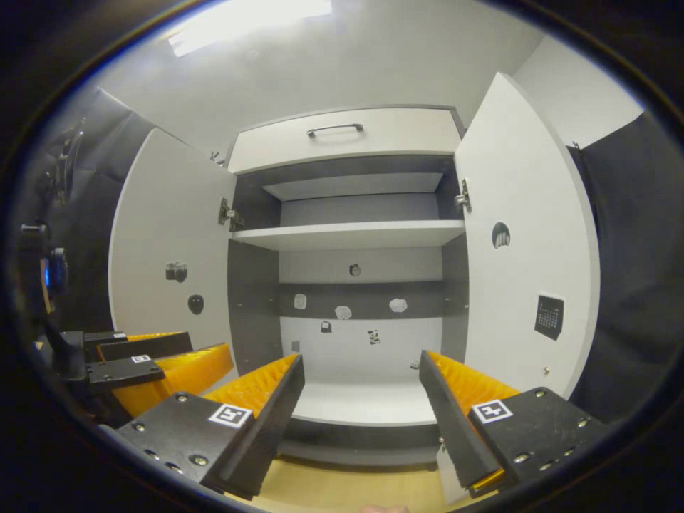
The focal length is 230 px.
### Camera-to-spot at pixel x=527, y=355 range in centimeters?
15.5

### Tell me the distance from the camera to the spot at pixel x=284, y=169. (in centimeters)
41.6

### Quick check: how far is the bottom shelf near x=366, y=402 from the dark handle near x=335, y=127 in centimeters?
72.0

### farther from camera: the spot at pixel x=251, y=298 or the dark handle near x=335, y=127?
spot at pixel x=251, y=298

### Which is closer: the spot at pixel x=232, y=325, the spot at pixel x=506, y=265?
spot at pixel x=506, y=265

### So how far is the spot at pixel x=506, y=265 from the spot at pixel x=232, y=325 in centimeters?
50.8

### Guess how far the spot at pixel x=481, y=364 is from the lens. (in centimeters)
26.9

